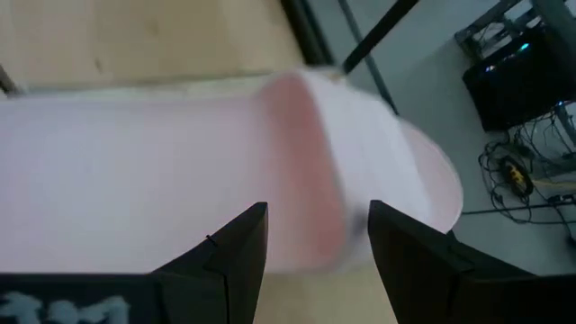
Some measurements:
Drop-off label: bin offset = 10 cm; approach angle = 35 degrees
<question>What distance separates the spot at (2, 202) from the pink slide at (270, 171)? Roughly is fine.</question>
<answer>135 mm</answer>
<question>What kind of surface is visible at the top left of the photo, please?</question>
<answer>It is a light tan, wood-like surface.</answer>
<question>How far is the spot at (155, 23) to the spot at (48, 61)? Roughly is fine.</question>
<answer>78 mm</answer>
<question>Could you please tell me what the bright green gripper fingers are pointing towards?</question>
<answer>The gripper fingers are actually black, not bright green, and they point towards a pale, curved item.</answer>
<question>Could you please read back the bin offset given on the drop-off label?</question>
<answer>10 cm</answer>
<question>The spot at (155, 23) or the pink slide at (270, 171): which one is farther away from the camera?</question>
<answer>the spot at (155, 23)</answer>
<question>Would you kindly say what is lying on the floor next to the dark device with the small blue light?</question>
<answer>A tangle of cables is lying on the floor next to it.</answer>
